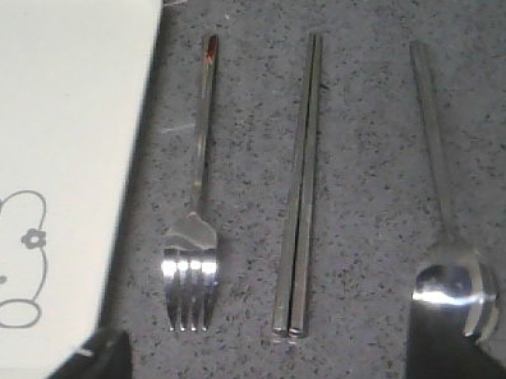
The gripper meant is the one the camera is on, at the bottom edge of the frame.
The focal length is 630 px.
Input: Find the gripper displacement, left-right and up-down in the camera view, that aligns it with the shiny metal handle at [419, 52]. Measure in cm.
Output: Right 8.6 centimetres / up 2.2 centimetres.
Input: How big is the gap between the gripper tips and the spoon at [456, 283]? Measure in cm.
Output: About 18.5 centimetres.
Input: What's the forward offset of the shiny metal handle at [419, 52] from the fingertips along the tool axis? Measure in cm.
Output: About 27.0 centimetres.
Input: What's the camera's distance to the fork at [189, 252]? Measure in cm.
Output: About 28.8 centimetres.
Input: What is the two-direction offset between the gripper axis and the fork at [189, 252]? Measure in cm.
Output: Left 3.7 centimetres / down 5.3 centimetres.
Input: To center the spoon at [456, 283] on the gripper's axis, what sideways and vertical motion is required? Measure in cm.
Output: Right 8.3 centimetres / down 6.3 centimetres.
